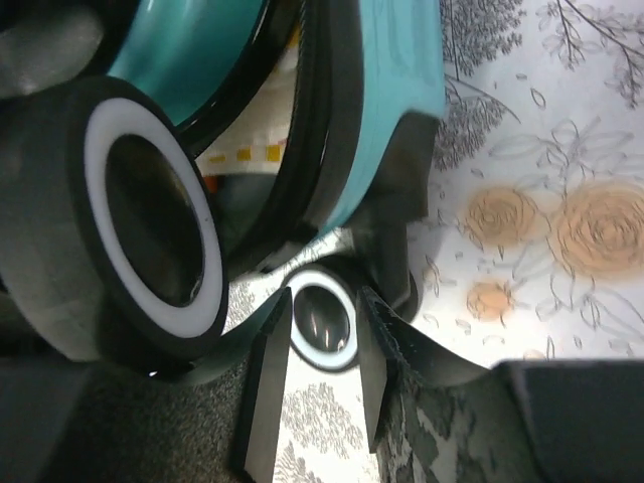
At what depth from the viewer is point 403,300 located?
6.95 inches

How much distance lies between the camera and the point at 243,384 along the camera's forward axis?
0.062m

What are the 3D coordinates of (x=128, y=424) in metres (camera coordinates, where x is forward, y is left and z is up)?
(0.035, 0.018, -0.016)

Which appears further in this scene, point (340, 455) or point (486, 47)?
point (340, 455)

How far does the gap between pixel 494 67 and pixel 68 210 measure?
0.168 metres

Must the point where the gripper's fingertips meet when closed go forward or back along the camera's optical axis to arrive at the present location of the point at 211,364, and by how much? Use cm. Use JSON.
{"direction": "back", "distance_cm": 7.1}

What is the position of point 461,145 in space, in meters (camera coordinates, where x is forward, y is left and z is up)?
(0.179, -0.062, 0.046)

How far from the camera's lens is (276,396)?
102 millimetres

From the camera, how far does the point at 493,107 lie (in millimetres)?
169

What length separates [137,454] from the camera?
3.6cm

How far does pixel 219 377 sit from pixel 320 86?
0.256ft

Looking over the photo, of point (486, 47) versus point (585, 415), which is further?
point (486, 47)

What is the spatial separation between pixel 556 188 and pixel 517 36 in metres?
0.064

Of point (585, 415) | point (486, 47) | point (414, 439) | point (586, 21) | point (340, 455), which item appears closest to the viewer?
point (585, 415)

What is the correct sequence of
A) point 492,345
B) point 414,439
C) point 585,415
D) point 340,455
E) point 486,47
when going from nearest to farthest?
point 585,415, point 414,439, point 486,47, point 492,345, point 340,455

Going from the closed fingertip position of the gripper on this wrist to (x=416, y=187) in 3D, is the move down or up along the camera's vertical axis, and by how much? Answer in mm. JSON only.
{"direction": "up", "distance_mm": 42}

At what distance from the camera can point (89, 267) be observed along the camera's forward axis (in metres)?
0.065

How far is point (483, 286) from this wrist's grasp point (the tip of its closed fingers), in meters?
0.082

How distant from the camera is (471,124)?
17.5cm

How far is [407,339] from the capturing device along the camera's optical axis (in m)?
0.092

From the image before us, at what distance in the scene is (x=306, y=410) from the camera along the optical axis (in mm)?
264

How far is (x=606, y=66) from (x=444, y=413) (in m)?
0.159

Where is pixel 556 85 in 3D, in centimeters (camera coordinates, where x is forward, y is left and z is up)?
(15.4, -9.2, 6.4)

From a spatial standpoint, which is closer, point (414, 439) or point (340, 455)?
point (414, 439)

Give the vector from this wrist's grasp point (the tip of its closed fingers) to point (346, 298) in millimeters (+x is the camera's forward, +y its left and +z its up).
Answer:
(19, -10, -4)

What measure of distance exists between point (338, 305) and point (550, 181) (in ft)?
0.337

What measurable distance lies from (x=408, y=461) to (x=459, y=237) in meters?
0.137
